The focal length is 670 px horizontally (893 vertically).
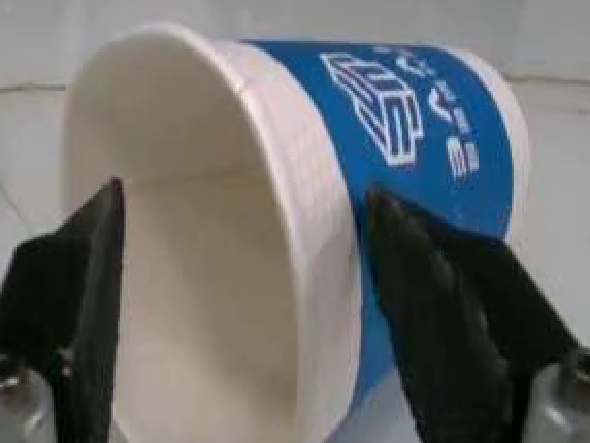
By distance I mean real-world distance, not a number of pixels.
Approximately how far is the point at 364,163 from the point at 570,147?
20.3cm

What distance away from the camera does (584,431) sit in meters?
0.082

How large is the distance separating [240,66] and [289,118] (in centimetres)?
1.3

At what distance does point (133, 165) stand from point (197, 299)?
0.031 metres

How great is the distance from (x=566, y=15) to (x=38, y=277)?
422 mm

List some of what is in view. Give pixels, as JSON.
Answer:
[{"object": "paper cup", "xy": [296, 273]}]

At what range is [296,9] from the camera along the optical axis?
415 millimetres

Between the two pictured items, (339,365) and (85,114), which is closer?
(339,365)

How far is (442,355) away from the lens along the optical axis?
0.352ft

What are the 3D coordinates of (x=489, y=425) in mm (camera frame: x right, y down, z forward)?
(25, 20, 93)

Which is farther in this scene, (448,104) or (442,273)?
(448,104)

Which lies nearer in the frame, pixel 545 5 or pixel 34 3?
pixel 34 3

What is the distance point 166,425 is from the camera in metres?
0.162

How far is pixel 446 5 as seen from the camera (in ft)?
1.455

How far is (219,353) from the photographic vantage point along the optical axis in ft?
0.562

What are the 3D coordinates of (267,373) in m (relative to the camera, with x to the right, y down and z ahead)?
(-0.008, 0.029, 0.170)

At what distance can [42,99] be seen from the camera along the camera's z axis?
29.5 cm

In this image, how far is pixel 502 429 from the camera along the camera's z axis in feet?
0.299
